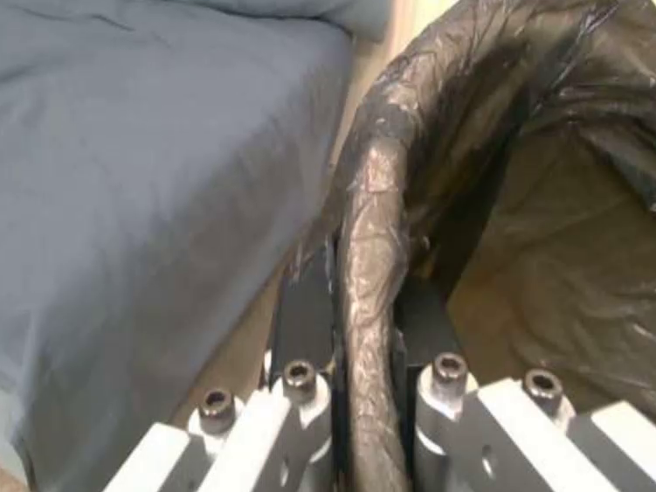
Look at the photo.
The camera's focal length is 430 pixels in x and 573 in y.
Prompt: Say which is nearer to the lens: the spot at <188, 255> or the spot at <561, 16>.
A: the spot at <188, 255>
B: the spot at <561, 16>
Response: B

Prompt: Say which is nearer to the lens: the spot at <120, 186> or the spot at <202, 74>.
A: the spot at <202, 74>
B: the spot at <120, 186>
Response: B

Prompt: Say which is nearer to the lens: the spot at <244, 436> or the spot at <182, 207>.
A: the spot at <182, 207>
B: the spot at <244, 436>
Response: B

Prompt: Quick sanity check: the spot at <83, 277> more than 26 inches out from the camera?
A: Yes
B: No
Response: B

